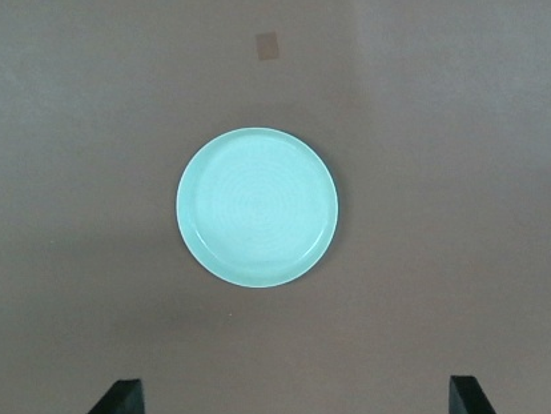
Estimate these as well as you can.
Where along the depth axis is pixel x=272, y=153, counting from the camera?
Approximately 59.7 centimetres
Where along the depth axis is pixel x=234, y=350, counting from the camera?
Approximately 63.8 centimetres
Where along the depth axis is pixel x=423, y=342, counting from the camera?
Approximately 61.1 centimetres
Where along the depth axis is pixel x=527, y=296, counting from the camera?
Approximately 58.8 centimetres
